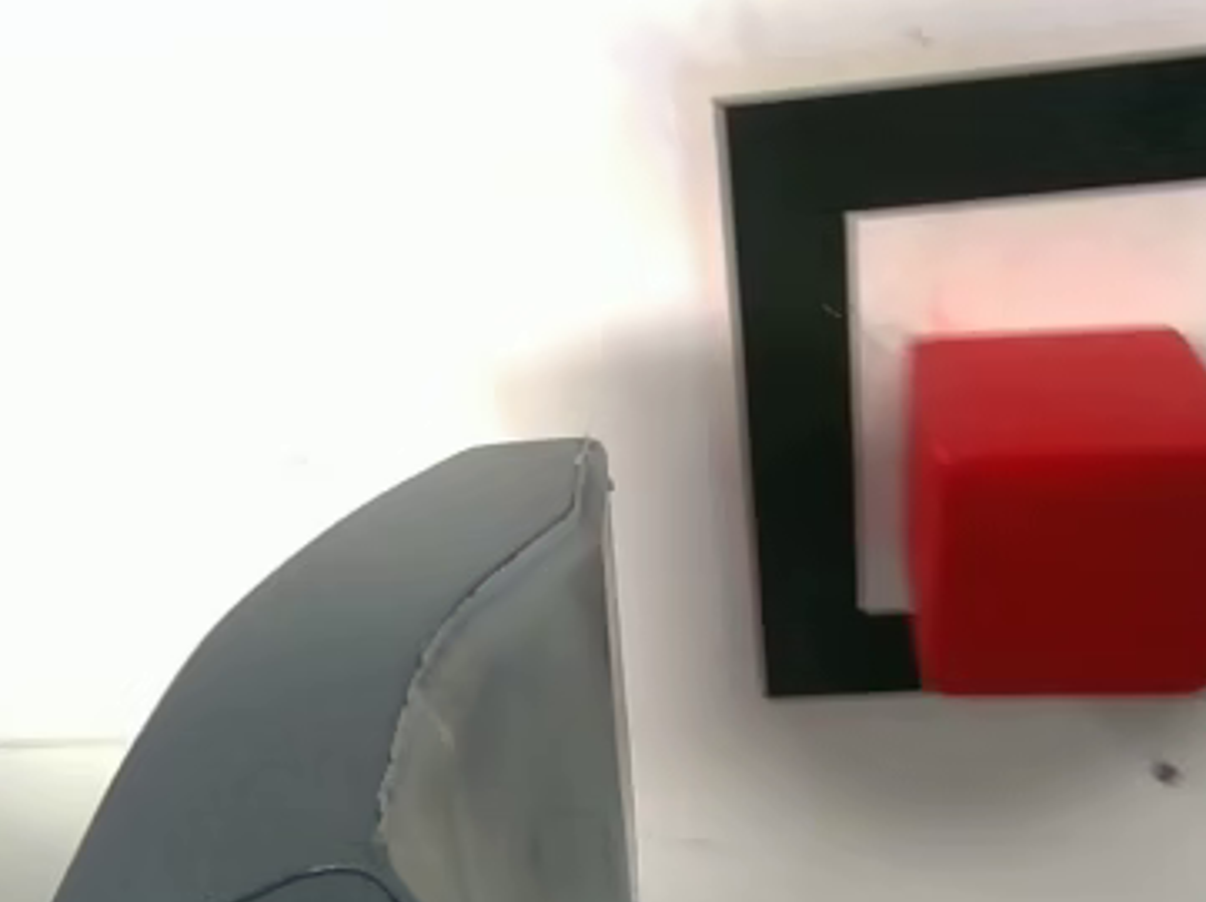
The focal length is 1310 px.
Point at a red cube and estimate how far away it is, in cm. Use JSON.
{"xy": [1080, 462], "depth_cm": 16.8}
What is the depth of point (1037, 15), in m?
0.175
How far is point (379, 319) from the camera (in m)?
0.208
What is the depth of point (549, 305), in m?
0.204
